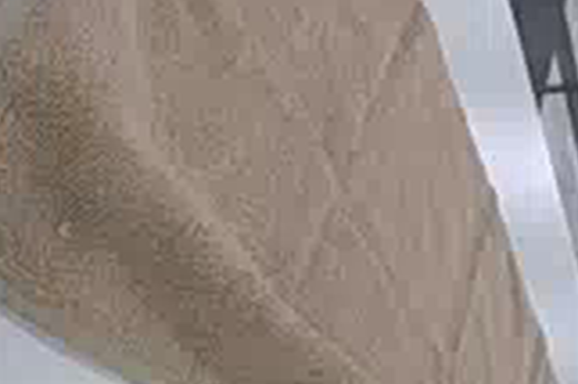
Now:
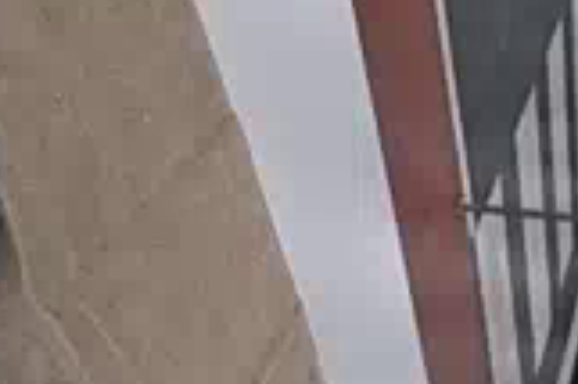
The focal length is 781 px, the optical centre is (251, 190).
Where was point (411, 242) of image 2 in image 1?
hidden
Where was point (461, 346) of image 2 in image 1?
hidden
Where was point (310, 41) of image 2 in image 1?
out of view
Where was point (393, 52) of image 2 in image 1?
out of view
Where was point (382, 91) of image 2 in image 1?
out of view
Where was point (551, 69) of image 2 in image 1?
out of view
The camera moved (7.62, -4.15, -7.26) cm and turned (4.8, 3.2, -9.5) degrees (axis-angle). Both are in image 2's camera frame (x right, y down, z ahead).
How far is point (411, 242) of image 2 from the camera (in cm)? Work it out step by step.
In image 1: hidden, so can't triangulate
Depth by eye ~ 329.5 cm
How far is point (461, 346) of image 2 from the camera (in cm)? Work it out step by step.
In image 1: hidden, so can't triangulate
Depth by eye ~ 409.7 cm
